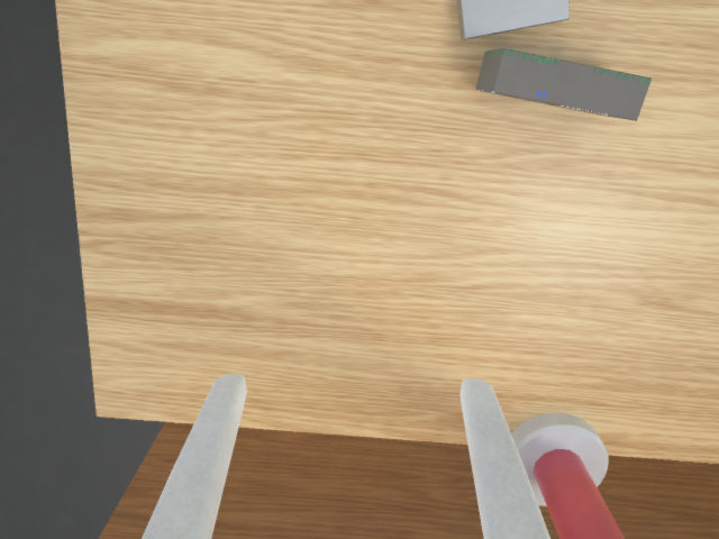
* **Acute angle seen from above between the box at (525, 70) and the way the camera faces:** 81°
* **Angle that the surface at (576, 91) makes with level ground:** 0°
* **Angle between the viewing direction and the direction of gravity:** 20°
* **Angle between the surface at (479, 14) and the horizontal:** 0°
